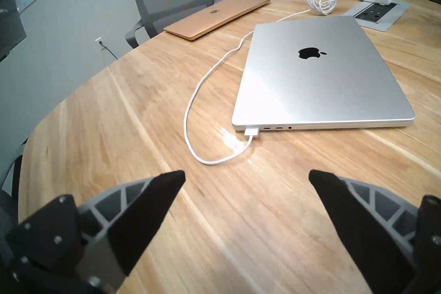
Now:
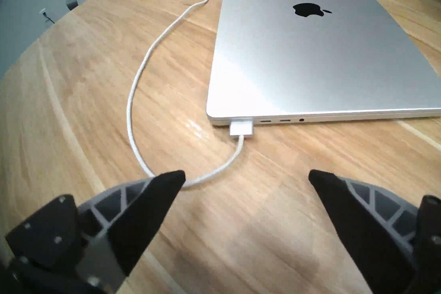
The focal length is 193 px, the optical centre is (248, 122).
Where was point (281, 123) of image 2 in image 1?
[277, 130]
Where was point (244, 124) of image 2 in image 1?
[253, 129]
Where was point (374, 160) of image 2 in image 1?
[339, 154]
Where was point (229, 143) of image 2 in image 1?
[244, 141]
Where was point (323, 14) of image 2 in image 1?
[319, 55]
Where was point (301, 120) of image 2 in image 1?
[290, 127]
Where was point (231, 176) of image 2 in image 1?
[243, 160]
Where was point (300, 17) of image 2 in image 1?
[302, 59]
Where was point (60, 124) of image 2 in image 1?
[137, 128]
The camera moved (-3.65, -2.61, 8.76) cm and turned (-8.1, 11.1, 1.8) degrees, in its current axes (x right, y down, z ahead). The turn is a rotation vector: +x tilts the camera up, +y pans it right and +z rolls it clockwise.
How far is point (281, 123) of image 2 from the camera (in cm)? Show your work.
Same point in image 1: (277, 130)
Lens distortion: small
Without the rotation = (277, 130) rotated by (8.1, -11.1, -1.8) degrees = (239, 102)
Shift in x = 239 - 281 = -42 px
Pixels from centre = 239 - 248 = -9 px
Depth = (focal length × move right - pixels from centre × move ahead) / shift = (193 × (-3.65) - (-9) × 8.76) / (-42) = (-704.45 - (-78.84)) / (-42) = -625.61 / (-42) = 14.9 cm
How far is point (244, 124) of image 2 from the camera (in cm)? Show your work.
Same point in image 1: (253, 129)
Lens distortion: small
Without the rotation = (253, 129) rotated by (8.1, -11.1, -1.8) degrees = (215, 102)
Shift in x = 215 - 244 = -29 px
Pixels from centre = 215 - 248 = -33 px
Depth = (focal length × move right - pixels from centre × move ahead) / shift = (193 × (-3.65) - (-33) × 8.76) / (-29) = (-704.45 - (-289.08)) / (-29) = -415.37 / (-29) = 14.3 cm
